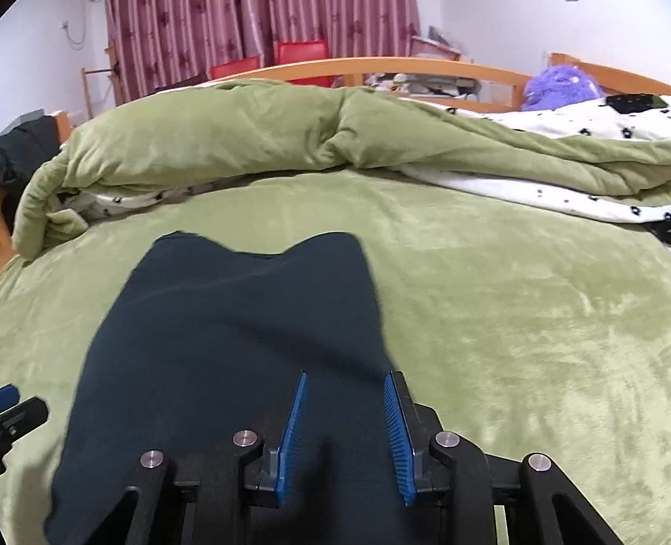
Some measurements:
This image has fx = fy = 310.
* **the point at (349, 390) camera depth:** 17.7 cm
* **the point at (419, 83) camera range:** 167.9 cm
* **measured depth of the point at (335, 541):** 10.3 cm
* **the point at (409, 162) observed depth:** 53.7 cm
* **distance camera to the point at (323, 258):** 27.2 cm
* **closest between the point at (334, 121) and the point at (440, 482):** the point at (440, 482)
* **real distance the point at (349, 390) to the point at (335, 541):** 9.1 cm
